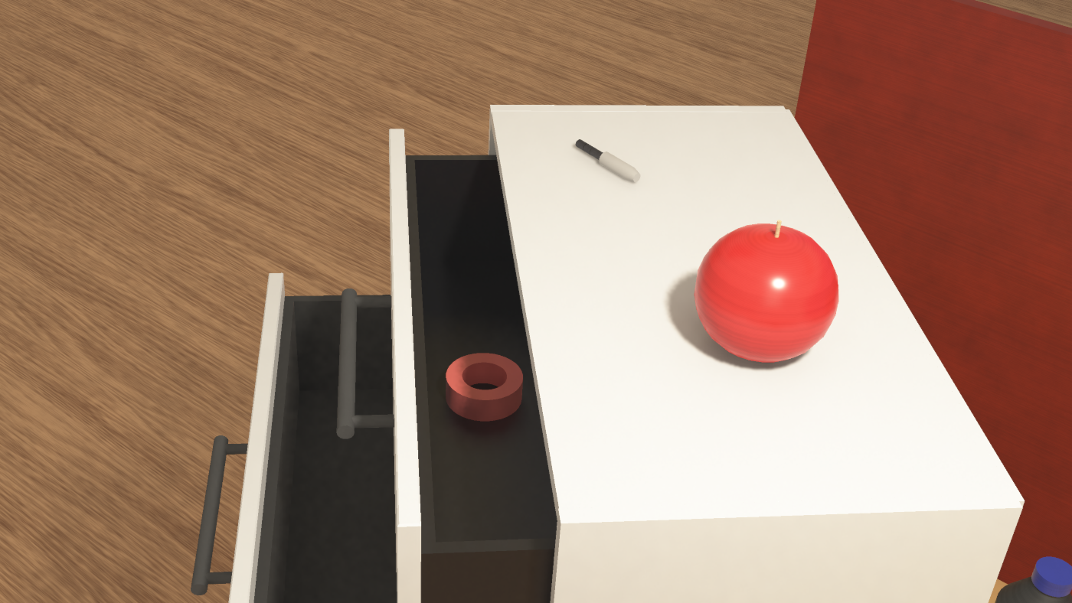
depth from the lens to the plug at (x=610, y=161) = 36.8 inches.
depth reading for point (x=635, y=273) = 32.6 inches.
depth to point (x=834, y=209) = 35.9 inches.
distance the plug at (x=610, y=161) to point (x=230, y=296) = 80.3 inches.
